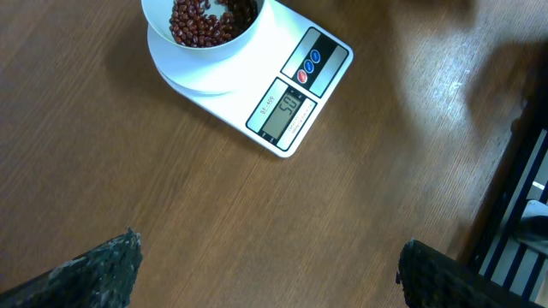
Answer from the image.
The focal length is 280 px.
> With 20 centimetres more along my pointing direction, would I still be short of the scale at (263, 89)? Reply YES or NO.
YES.
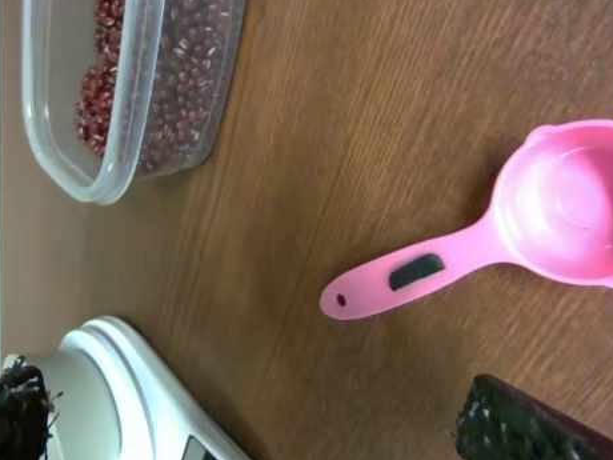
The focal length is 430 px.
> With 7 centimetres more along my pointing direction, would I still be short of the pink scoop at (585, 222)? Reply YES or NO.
NO.
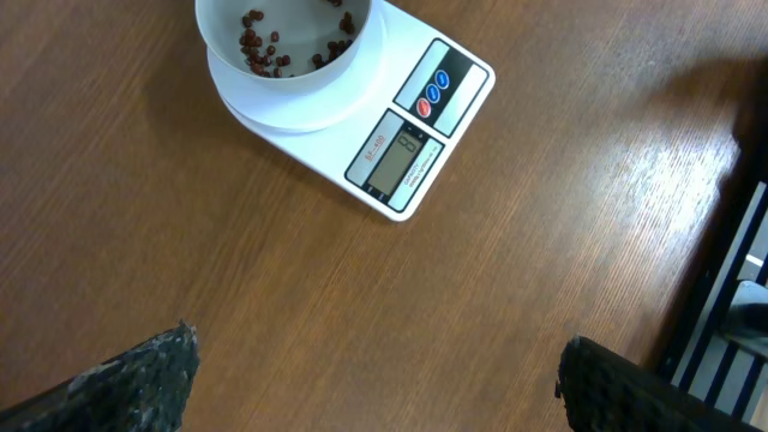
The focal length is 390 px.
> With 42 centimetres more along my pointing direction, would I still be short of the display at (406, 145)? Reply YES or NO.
NO.
